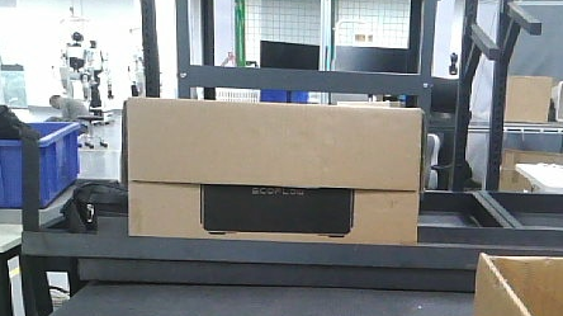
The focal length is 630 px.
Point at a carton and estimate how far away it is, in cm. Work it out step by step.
Pixel: (223, 170)
Edges: (129, 166), (418, 177)
Span in the image = √((418 - 129)² + (177 - 166)²) = 289 px
Physical span ≈ 44.6 cm
Distance from the camera = focal length × physical span / span in the image = 630 × 44.6 / 289 = 97.2 cm
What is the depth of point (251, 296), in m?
0.970
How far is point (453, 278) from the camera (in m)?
1.026
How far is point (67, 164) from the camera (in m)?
1.625
